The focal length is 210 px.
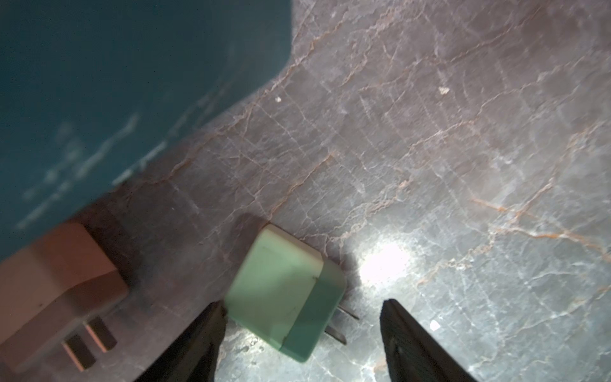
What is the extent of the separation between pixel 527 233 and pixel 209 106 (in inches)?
7.64

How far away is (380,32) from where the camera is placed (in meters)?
0.123

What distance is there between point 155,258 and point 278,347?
3.15 inches

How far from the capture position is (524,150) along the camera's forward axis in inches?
4.90

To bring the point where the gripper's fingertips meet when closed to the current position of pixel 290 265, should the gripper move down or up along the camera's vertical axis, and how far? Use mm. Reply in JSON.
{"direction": "up", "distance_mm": 20}

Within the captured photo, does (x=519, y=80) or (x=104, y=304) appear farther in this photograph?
(x=519, y=80)

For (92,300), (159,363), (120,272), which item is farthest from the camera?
(120,272)

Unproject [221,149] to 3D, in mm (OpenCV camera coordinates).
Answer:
(-46, -21, 119)

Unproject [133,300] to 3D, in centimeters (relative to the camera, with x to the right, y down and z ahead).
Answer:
(-9.3, 5.7, 11.7)

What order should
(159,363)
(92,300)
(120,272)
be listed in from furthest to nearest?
1. (120,272)
2. (92,300)
3. (159,363)

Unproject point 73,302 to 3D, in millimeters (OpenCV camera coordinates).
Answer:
(-98, 45, 91)

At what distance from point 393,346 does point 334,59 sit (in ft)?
0.440

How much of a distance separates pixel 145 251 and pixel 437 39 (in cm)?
20.0

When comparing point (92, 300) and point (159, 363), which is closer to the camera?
point (159, 363)

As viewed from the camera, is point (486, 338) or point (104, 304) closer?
point (104, 304)

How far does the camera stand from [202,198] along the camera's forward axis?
0.119 meters

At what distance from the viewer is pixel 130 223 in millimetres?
117

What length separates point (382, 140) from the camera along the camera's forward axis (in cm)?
12.2

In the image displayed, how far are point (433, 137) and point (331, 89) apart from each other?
0.064 meters

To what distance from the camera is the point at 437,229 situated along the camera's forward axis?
12.2cm

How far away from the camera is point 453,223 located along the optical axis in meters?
0.123

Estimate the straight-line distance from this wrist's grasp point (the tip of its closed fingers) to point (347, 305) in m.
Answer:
0.036

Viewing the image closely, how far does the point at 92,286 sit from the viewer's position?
0.323 feet

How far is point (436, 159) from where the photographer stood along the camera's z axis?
0.403 ft

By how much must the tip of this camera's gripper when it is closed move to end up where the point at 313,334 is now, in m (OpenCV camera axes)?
(0.004, 0.009, -0.002)

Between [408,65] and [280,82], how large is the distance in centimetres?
7.5

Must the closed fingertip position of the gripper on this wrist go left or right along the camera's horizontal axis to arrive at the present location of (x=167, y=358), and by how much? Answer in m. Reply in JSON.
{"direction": "left", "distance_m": 0.041}
